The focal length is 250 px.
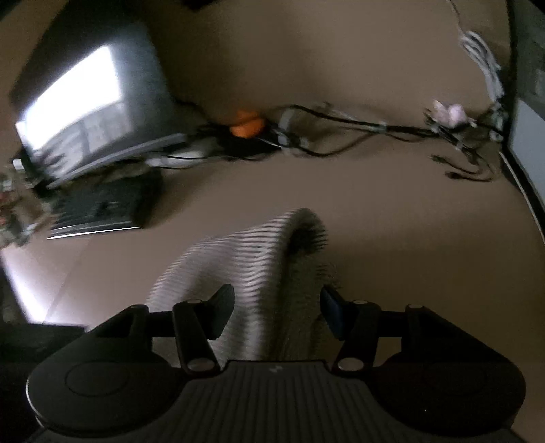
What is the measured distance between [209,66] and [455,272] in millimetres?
499

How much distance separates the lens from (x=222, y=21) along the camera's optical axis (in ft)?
1.030

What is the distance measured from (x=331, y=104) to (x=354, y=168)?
0.140 m

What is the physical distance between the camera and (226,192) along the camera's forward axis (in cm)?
37.1

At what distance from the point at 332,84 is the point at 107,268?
465mm

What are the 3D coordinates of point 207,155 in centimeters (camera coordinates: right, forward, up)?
(-13.8, 47.2, 15.1)

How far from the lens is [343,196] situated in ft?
0.996

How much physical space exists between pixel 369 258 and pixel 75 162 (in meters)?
0.710

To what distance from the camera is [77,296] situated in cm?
30.7

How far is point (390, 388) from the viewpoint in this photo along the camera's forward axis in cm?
4.3

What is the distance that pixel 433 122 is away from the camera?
1.020ft

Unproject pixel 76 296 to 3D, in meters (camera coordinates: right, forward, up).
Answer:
(-0.327, 0.308, -0.105)

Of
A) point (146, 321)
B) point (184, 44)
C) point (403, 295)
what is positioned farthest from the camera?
point (184, 44)

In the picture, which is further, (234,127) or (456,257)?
(234,127)

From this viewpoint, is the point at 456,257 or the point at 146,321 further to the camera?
the point at 456,257

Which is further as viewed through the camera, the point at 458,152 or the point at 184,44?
the point at 184,44

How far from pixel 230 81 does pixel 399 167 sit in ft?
1.087

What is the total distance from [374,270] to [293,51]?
35.0cm

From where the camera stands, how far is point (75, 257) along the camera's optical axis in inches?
14.83

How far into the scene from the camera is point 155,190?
442 mm

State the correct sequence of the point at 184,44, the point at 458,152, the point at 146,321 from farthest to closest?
1. the point at 184,44
2. the point at 458,152
3. the point at 146,321

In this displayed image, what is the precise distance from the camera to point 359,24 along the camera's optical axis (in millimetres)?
264

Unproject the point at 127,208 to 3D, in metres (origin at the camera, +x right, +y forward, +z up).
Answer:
(-0.258, 0.381, 0.040)
